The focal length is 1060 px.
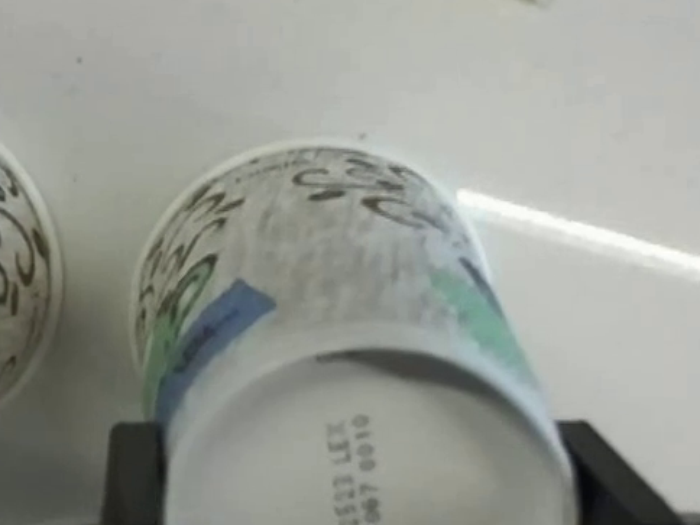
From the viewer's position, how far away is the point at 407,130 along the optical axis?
254 millimetres

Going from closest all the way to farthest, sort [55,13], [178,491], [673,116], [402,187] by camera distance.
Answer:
[178,491], [402,187], [55,13], [673,116]

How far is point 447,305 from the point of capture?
6.38 inches

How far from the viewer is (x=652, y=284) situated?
10.62 inches

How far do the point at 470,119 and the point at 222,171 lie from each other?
0.059m

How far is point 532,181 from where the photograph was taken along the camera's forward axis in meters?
0.260

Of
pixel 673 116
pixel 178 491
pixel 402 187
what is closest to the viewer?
pixel 178 491

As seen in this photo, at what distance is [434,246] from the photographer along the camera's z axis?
0.186 meters

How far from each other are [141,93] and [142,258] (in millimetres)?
39

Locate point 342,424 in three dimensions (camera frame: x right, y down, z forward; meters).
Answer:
(-0.001, 0.022, 0.148)

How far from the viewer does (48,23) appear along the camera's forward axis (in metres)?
0.238

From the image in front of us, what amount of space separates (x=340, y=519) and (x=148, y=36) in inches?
5.26

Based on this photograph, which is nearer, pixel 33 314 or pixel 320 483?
pixel 320 483

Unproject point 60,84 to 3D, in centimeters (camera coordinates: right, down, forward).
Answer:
(-6.7, -4.1, 24.1)

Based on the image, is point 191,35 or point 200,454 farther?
point 191,35

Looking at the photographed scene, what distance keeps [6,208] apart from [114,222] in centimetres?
3.1

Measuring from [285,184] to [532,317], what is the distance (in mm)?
86

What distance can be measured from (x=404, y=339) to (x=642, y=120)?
0.134 meters

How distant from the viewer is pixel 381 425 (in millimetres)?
148

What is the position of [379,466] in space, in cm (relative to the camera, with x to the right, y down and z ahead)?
(0.4, 2.9, 15.0)

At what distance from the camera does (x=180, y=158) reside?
0.249m

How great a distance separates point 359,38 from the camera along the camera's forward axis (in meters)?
0.248

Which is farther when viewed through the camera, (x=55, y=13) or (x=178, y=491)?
(x=55, y=13)
